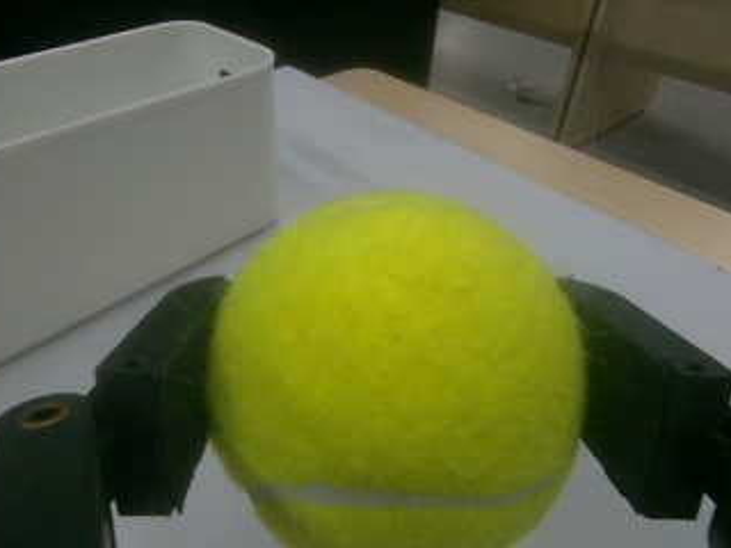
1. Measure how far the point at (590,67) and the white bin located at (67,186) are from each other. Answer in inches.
approx. 65.6 in
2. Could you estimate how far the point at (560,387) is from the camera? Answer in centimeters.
approx. 6.7 cm
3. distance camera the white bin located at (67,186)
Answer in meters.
approx. 0.193 m
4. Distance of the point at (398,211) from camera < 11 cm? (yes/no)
yes
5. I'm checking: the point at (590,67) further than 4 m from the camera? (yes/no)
no
